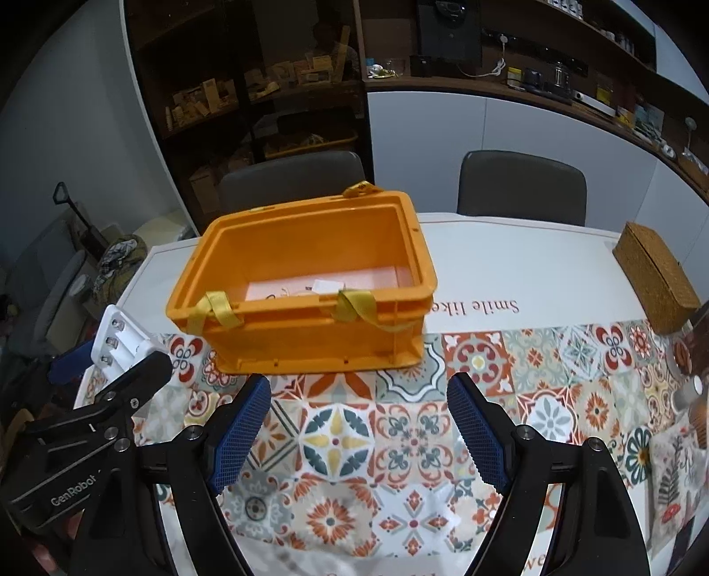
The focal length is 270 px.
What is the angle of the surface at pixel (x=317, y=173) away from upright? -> approximately 23°
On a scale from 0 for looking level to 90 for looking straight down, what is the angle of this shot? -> approximately 48°
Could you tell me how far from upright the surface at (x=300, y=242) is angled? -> approximately 1°
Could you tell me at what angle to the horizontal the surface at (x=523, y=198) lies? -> approximately 68°
